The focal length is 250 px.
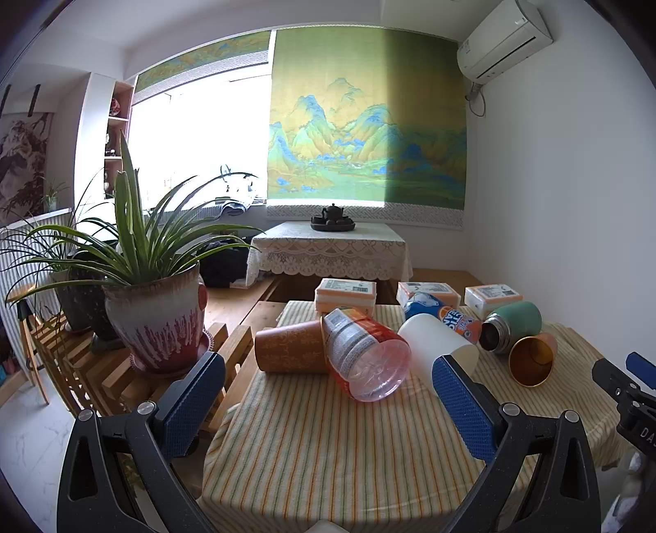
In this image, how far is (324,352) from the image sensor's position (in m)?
0.27

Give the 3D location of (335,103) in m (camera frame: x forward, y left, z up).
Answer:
(1.458, -0.049, 1.241)

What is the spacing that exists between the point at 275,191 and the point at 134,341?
1647 mm

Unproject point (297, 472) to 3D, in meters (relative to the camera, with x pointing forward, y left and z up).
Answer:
(0.172, 0.028, -0.169)

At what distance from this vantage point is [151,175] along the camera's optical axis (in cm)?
226.9

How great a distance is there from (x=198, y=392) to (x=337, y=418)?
0.20 m

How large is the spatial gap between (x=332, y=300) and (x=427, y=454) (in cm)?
31.4

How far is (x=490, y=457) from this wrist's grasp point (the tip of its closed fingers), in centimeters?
9.6

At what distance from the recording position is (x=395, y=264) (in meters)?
1.11

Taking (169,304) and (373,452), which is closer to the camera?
(373,452)

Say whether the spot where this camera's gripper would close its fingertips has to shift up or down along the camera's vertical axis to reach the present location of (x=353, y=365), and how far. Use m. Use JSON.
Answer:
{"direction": "down", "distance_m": 0.048}

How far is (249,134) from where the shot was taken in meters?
2.12

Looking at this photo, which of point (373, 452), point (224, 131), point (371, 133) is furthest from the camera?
point (224, 131)

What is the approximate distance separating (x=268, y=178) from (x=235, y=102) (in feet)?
4.15

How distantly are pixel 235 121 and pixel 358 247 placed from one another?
2065 mm

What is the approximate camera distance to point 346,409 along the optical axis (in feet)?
0.82

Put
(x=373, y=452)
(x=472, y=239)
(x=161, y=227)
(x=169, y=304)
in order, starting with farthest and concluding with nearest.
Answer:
(x=472, y=239), (x=161, y=227), (x=169, y=304), (x=373, y=452)

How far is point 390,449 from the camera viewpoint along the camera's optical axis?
197 millimetres

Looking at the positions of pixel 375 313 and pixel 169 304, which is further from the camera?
pixel 375 313

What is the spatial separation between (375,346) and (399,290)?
0.30 metres

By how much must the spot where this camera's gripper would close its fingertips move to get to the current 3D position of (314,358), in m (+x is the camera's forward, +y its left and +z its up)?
(0.146, 0.016, -0.055)

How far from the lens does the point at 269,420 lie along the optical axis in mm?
230

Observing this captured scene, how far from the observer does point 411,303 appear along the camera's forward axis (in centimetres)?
39.2

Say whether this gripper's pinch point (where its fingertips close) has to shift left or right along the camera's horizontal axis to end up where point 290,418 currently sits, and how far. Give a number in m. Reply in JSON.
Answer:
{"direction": "left", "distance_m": 0.040}

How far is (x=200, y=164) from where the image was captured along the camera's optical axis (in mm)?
2247

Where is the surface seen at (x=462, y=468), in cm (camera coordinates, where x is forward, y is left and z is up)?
(16.2, -12.5, -17.7)

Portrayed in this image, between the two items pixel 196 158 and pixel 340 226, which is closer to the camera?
pixel 340 226
